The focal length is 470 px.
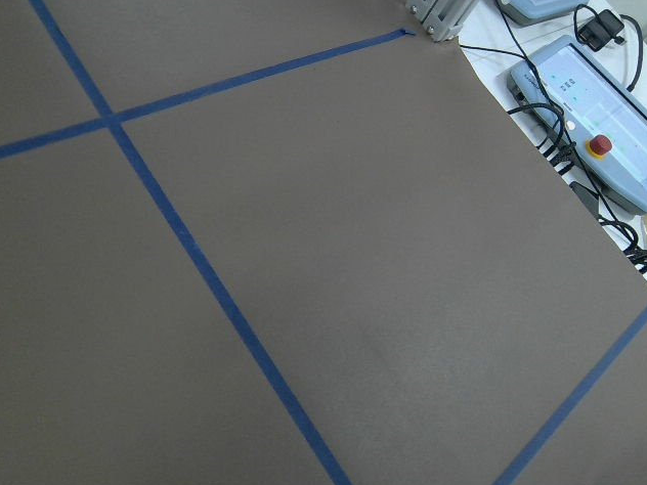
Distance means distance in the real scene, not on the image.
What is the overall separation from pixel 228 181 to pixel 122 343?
147 mm

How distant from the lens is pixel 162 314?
0.319 m

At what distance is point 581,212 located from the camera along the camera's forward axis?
515mm

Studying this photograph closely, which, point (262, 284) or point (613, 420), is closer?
point (262, 284)

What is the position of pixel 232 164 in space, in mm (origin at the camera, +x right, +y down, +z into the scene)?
(-74, -64, 388)

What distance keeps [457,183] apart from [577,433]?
24.3cm

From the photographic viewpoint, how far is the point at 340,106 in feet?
1.501

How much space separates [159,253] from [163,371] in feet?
0.273

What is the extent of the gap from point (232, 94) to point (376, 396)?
0.280 meters

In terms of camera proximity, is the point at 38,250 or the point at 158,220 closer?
the point at 38,250

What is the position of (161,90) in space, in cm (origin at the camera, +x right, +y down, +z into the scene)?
(-13.5, -12.7, 39.5)

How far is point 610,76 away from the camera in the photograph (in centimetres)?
81.0

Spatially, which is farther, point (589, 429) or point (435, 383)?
point (589, 429)

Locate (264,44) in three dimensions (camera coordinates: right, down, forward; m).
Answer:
(-0.057, -0.192, 0.457)

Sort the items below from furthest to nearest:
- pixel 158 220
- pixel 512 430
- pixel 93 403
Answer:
1. pixel 512 430
2. pixel 158 220
3. pixel 93 403

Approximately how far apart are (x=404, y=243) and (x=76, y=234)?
0.257m

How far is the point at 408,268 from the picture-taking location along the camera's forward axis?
0.405m

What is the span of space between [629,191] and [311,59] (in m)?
0.516

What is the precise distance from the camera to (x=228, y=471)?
293 mm

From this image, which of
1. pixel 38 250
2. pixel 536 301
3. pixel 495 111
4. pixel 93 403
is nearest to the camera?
pixel 93 403

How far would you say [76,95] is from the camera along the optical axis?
0.366 meters

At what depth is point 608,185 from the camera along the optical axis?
69.0cm

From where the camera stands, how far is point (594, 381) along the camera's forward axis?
1.385 feet
